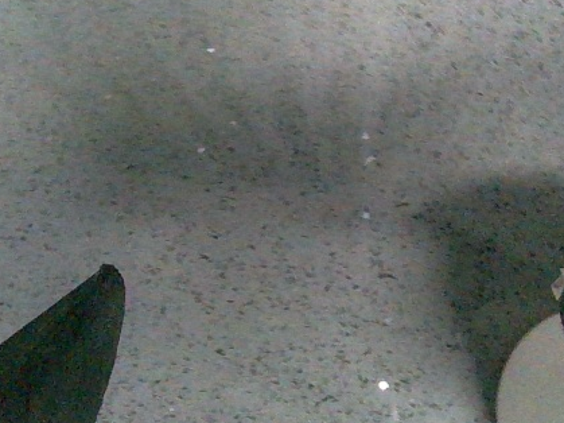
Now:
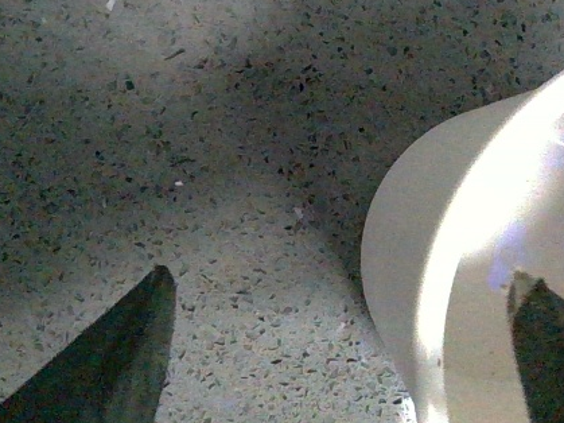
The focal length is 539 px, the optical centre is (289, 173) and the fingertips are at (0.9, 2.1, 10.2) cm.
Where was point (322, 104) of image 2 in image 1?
[493, 267]
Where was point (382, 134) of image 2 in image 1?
[532, 301]
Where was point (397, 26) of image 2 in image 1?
[559, 230]
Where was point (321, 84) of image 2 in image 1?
[496, 253]
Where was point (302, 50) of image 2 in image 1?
[488, 227]
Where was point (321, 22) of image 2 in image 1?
[506, 212]
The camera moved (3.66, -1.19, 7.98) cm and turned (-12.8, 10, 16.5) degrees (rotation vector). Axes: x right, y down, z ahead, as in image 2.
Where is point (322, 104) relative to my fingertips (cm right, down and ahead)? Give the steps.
In image 1: (493, 267)
Lens distortion: small
Without the rotation = (493, 267) rotated by (12.8, -10, -16.5) degrees = (392, 100)
Shift in x = 392 - 322 = 70 px
Pixels from centre = 392 - 289 = 103 px
Depth = (focal length * move right - pixels from centre * move ahead) / shift = (539 * 3.66 - 103 * 7.98) / 70 = (1972.74 - 821.94) / 70 = 1150.8 / 70 = 16.4 cm
Right of the camera = (x - centre x) * depth / focal length = (322 - 289) * 16.4 / 539 = 1.0 cm
Down from the camera = (y - centre y) * depth / focal length = (104 - 173) * 16.4 / 539 = -2.1 cm
From the fingertips = (right, down, depth) - fingertips = (1.0, -2.1, 16.4) - (0.9, 2.1, 10.2) = (0.1, -4.2, 6.2) cm
Would closing now pinch that exact spot? no
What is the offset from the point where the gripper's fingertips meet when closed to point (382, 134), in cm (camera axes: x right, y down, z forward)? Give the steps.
In image 1: (532, 301)
Lens distortion: small
Without the rotation = (532, 301) rotated by (12.8, -10, -16.5) degrees = (432, 120)
Shift in x = 432 - 382 = 50 px
Pixels from centre = 432 - 289 = 143 px
Depth = (focal length * move right - pixels from centre * move ahead) / shift = (539 * 3.66 - 143 * 7.98) / 50 = (1972.74 - 1141.14) / 50 = 831.6 / 50 = 16.6 cm
Right of the camera = (x - centre x) * depth / focal length = (382 - 289) * 16.6 / 539 = 2.9 cm
Down from the camera = (y - centre y) * depth / focal length = (134 - 173) * 16.6 / 539 = -1.2 cm
From the fingertips = (right, down, depth) - fingertips = (2.9, -1.2, 16.6) - (0.9, 2.1, 10.2) = (2.0, -3.3, 6.4) cm
Would closing now pinch that exact spot? no
